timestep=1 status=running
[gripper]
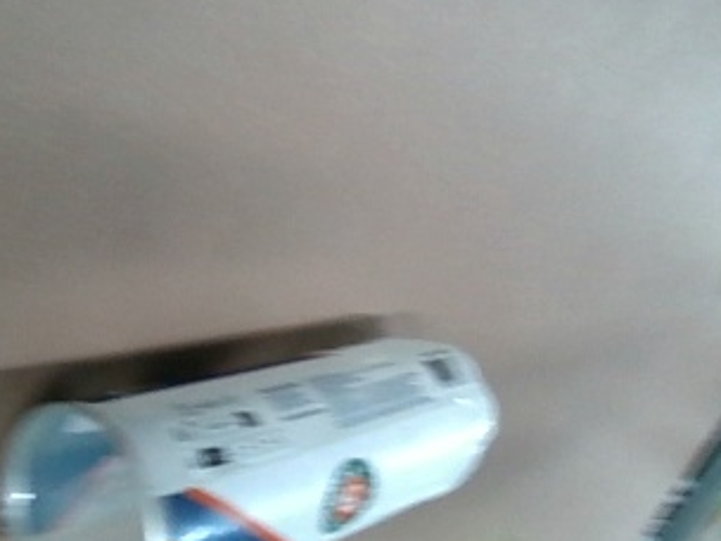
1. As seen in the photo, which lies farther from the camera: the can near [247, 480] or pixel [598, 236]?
pixel [598, 236]
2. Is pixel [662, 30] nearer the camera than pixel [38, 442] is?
no
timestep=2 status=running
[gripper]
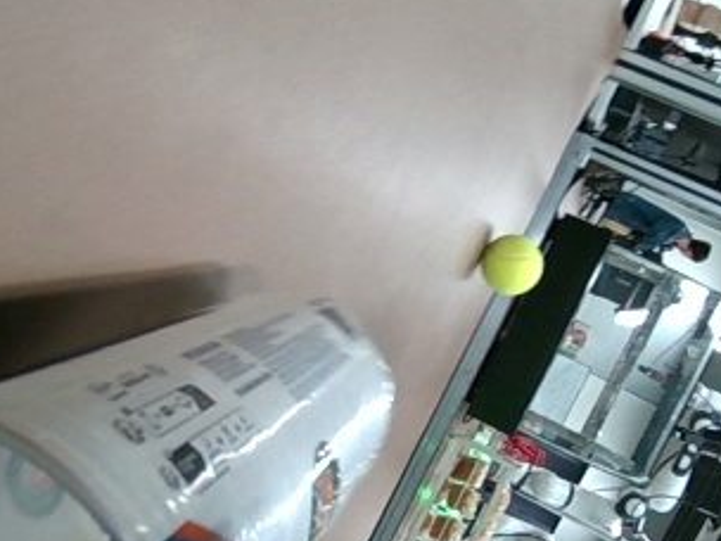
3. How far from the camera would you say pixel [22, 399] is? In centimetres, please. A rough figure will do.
14 cm
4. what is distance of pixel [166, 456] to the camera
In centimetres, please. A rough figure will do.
15 cm
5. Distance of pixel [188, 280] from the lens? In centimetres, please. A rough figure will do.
29 cm
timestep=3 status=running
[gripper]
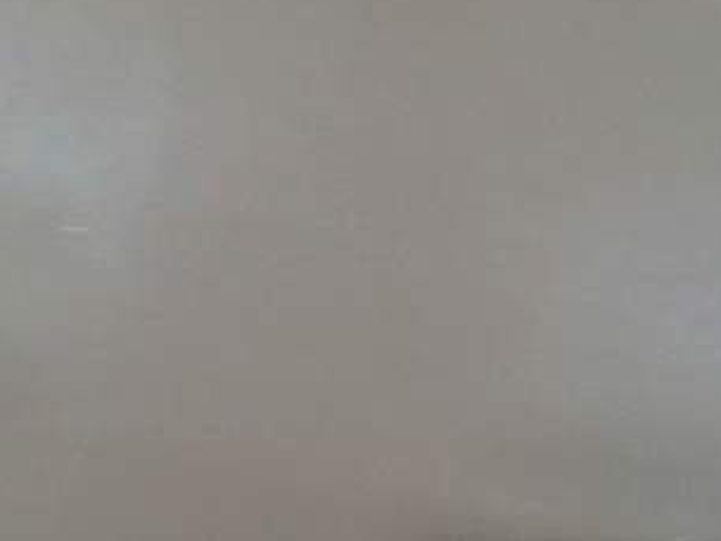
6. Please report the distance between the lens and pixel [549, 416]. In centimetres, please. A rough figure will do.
59 cm
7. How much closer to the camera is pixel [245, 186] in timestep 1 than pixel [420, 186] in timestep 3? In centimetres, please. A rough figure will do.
27 cm
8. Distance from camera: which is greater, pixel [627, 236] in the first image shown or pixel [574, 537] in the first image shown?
pixel [574, 537] in the first image shown
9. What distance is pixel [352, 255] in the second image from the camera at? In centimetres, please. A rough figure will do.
48 cm
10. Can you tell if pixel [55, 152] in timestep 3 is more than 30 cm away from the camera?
yes
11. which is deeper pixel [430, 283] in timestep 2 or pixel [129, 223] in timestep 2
pixel [430, 283] in timestep 2
